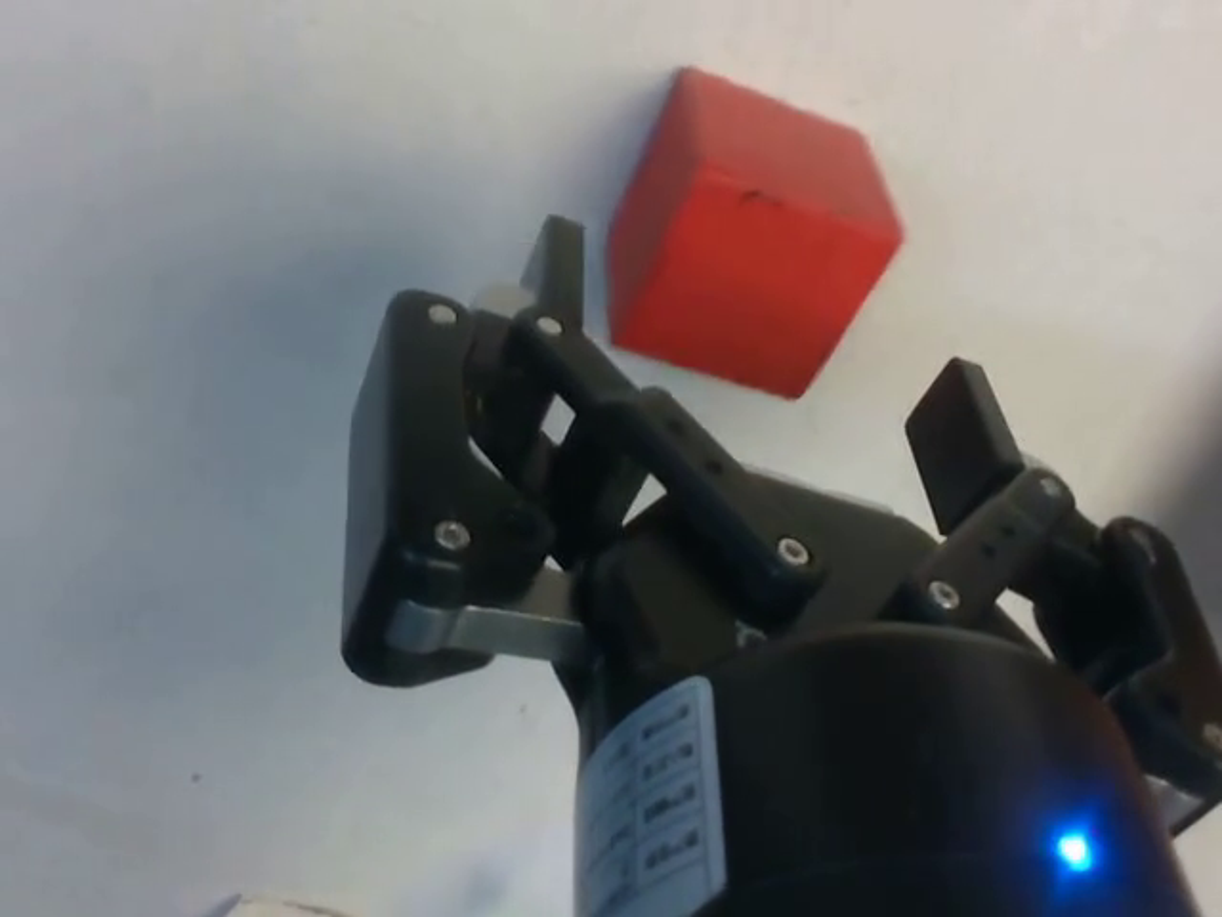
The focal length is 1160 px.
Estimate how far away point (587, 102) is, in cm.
28.5
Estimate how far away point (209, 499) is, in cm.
36.4
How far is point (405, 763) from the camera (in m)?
0.456
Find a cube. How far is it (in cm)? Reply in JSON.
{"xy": [751, 235], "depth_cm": 25.3}
